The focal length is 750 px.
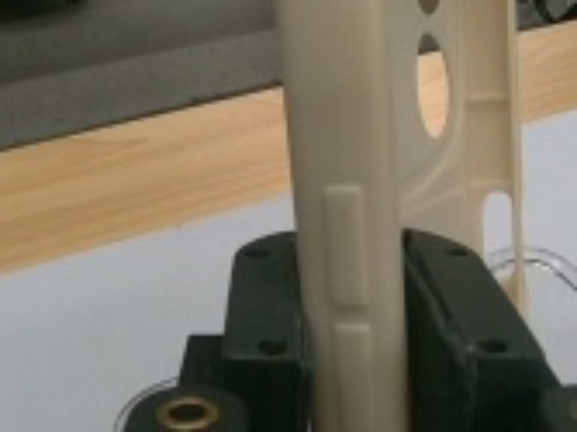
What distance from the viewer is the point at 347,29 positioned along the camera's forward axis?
8.0 cm

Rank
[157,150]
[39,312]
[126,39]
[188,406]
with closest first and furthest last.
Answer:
[188,406]
[39,312]
[157,150]
[126,39]

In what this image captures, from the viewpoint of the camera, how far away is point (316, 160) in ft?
0.275

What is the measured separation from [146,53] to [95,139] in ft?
4.206

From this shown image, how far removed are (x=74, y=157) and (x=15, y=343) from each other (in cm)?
12.1

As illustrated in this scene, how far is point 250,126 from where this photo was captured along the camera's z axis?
35.2 centimetres

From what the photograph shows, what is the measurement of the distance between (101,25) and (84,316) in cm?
151.8

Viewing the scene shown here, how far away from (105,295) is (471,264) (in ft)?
0.557

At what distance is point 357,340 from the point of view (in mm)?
86

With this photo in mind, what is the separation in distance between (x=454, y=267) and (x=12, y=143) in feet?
4.380

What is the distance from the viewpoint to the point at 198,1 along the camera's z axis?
1747 millimetres

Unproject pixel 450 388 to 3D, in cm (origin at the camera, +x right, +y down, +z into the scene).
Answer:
(1.7, 1.8, 7.8)

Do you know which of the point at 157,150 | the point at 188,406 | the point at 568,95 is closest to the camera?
the point at 188,406

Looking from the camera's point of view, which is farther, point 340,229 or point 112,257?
point 112,257

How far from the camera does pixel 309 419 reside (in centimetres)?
8.8

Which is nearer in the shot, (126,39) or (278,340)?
(278,340)

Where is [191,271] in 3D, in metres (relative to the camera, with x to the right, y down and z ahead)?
(-0.033, 0.019, 0.255)

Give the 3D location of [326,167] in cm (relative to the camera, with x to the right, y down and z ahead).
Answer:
(0.4, -0.5, 8.4)

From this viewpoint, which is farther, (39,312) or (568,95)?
(568,95)

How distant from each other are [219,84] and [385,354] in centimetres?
143.8

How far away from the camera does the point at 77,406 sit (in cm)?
21.2

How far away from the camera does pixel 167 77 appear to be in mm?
1503

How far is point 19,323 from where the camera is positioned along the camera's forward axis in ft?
0.766
